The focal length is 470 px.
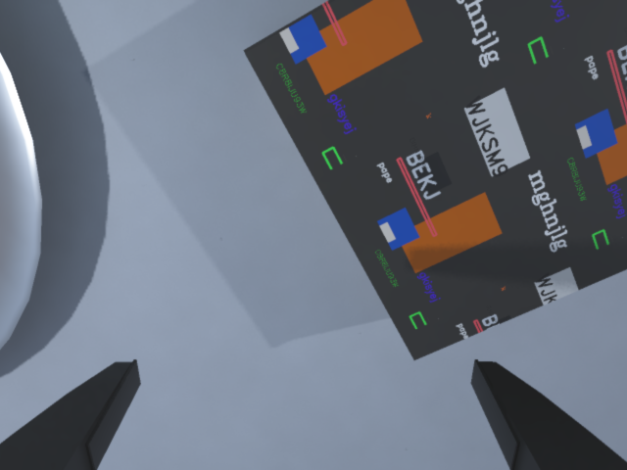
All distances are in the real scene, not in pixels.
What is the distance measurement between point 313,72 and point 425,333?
0.108 meters

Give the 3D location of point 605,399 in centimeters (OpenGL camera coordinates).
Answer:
(15.1, -8.4, -23.8)

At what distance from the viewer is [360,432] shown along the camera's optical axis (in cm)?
24.7

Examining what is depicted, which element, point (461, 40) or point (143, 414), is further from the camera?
point (143, 414)

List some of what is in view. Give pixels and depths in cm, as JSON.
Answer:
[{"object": "book", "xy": [508, 143], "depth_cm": 15.8}]

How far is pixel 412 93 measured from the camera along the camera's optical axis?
0.500ft

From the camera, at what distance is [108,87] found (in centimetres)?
18.3

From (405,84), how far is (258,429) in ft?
0.617

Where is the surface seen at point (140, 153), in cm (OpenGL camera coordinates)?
(-7.1, 3.3, -19.3)

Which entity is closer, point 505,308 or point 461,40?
point 461,40

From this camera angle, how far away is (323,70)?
150mm

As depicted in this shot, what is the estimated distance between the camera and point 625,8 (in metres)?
0.142

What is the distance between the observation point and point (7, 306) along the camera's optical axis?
19.7 cm

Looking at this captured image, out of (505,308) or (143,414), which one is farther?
(143,414)

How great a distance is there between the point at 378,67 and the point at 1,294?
176 millimetres

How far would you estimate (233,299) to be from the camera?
218 millimetres

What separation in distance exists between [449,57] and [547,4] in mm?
32

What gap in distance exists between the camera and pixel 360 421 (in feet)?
0.802
